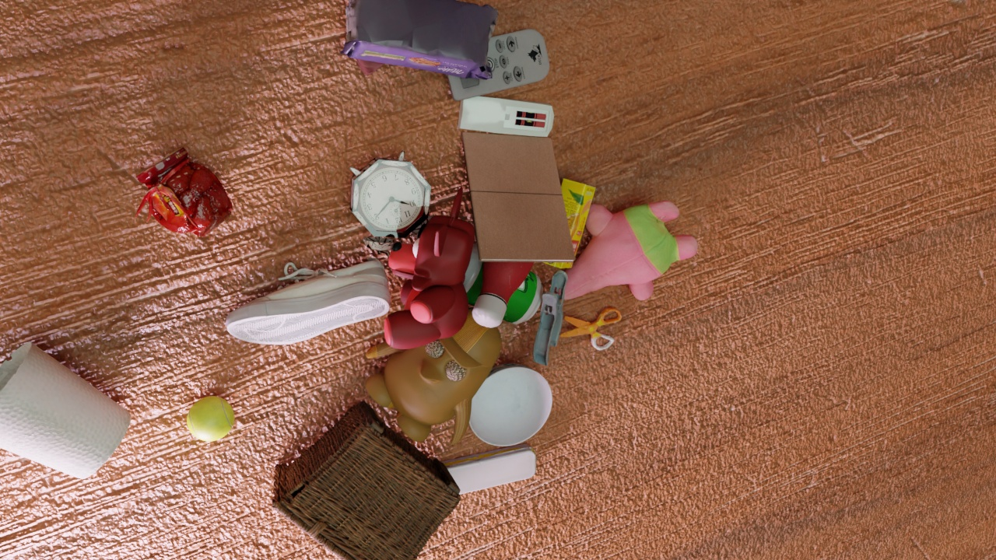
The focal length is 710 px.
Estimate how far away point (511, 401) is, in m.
1.149
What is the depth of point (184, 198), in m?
0.875
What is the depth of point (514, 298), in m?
1.059
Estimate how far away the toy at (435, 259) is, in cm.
97.5
